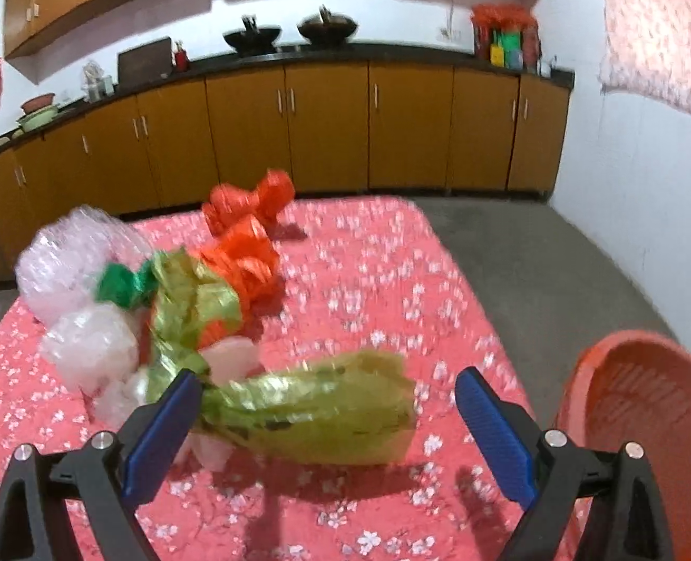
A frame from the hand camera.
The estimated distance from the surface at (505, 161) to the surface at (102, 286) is 1.83 m.
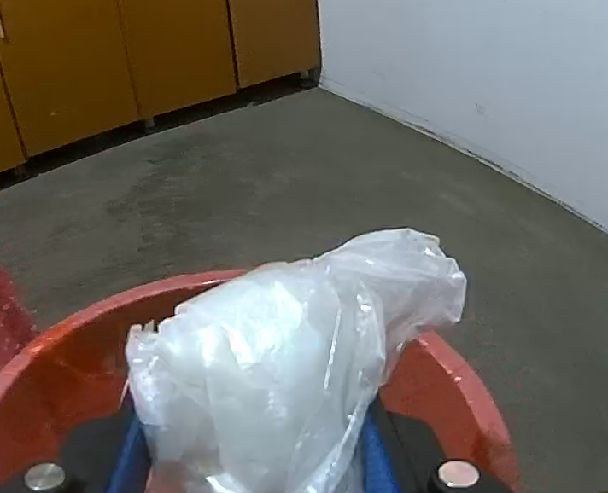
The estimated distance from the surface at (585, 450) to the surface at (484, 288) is 0.42 m.
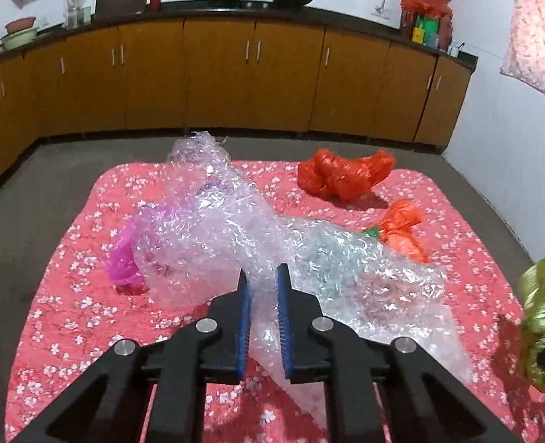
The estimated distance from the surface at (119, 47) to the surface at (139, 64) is 0.17 m.
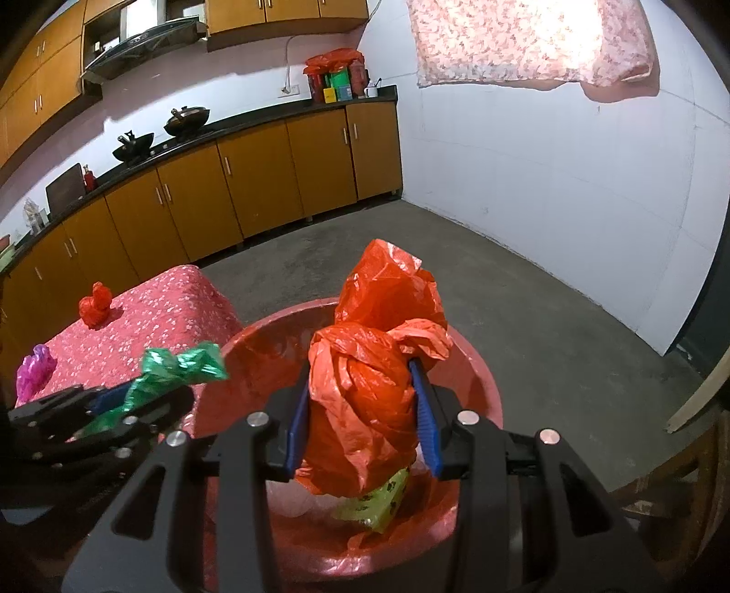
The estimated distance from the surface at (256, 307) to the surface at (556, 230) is 1.36 m.
